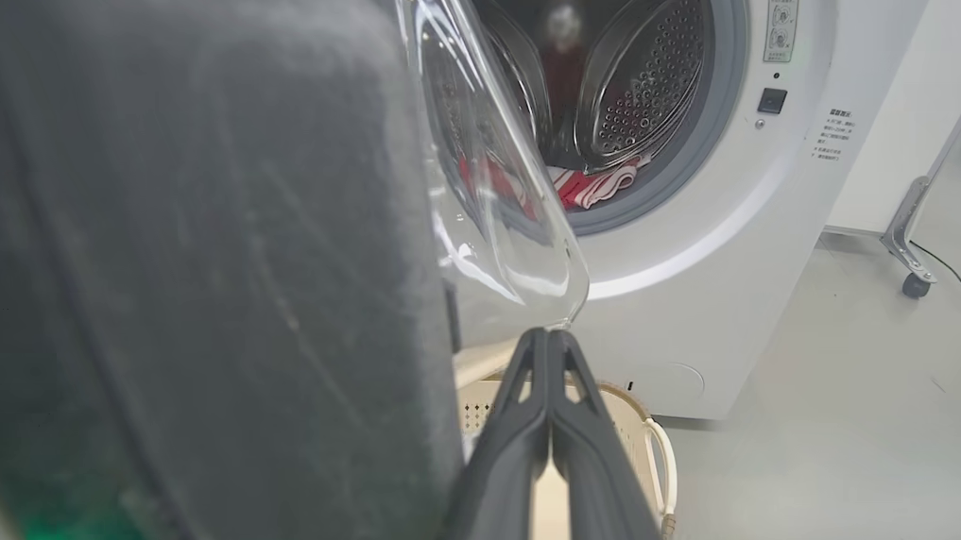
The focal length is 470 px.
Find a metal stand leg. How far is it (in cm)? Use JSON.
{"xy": [920, 280], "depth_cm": 101.1}
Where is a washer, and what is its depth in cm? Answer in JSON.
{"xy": [697, 240], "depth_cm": 50.4}
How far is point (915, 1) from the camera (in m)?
0.350
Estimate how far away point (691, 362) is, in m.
0.595
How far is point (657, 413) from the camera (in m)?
0.662
